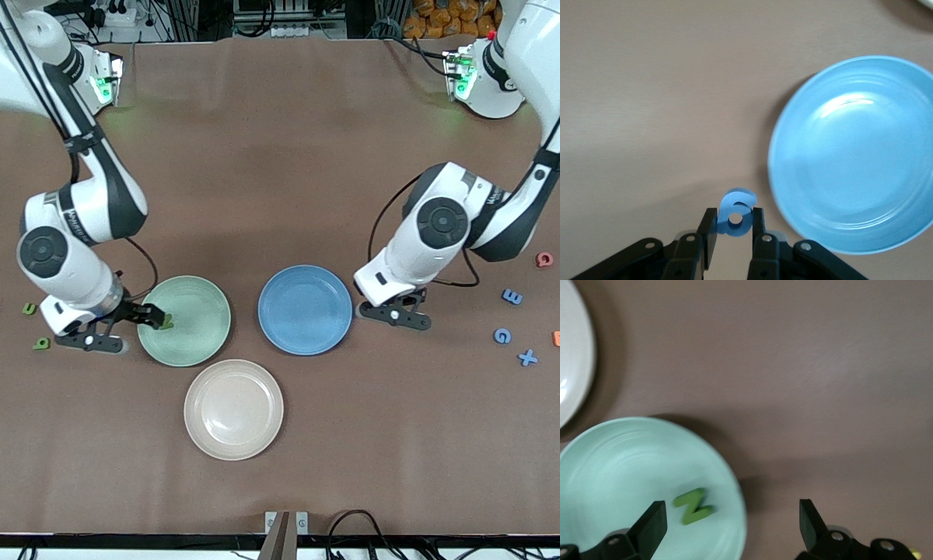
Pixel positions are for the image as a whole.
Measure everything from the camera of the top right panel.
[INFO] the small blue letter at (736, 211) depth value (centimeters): 14.8
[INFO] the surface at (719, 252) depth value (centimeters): 24.9
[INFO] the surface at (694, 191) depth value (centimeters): 23.8
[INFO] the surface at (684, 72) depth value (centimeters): 22.3
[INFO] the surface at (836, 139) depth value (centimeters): 23.7
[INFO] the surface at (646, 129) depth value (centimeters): 22.7
